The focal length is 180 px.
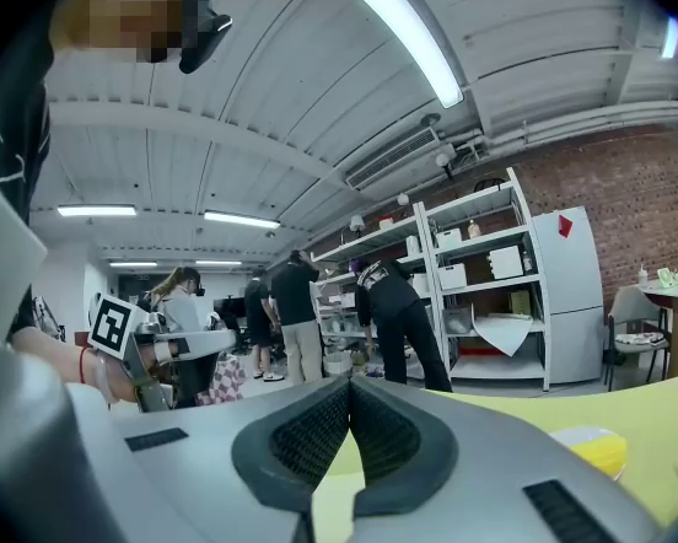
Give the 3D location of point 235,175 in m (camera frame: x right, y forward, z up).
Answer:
(-1.404, 2.235, 1.318)

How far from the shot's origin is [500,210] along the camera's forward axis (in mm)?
1693

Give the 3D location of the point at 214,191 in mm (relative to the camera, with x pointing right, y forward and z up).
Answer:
(-1860, 2427, 1223)

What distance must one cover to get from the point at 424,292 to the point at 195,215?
3830 mm

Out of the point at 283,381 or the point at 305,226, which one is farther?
the point at 305,226

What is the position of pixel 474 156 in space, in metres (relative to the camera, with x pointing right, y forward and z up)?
(1.620, 1.772, 1.439)

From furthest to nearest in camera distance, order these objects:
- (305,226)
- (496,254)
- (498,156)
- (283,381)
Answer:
(305,226) → (283,381) → (498,156) → (496,254)

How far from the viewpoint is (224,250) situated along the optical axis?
4.763 metres

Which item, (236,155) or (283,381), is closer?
(236,155)

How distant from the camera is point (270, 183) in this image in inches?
101.51

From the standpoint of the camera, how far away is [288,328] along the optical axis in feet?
6.668

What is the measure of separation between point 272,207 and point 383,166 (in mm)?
2042

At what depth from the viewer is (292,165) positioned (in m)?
2.037

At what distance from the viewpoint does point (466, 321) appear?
1430mm

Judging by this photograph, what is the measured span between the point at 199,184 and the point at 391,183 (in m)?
2.690

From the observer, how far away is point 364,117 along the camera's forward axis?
1669 millimetres

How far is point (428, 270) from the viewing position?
68.97 inches

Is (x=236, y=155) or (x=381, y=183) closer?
(x=236, y=155)

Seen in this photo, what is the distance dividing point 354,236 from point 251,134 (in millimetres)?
2295

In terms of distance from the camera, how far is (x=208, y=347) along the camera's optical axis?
0.682 ft

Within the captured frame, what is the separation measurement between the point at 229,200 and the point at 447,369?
3776 mm

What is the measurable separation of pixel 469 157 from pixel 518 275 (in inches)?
62.53

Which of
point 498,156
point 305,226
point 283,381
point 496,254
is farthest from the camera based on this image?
point 305,226
